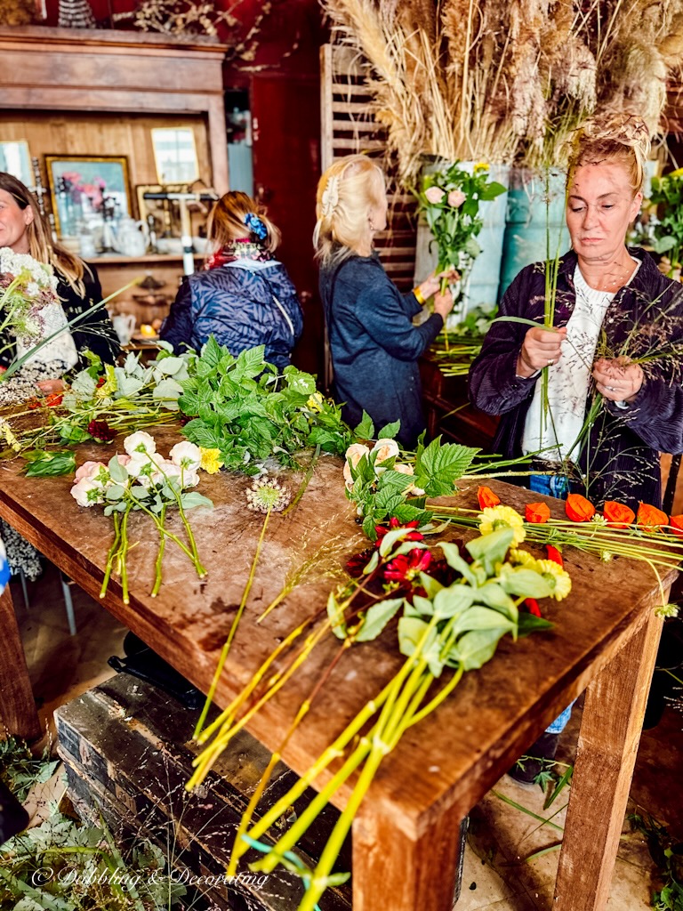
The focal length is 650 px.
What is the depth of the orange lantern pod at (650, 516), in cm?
122.0
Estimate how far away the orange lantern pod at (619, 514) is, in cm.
121.1
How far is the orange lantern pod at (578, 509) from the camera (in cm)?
122.4
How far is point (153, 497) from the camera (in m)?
1.333
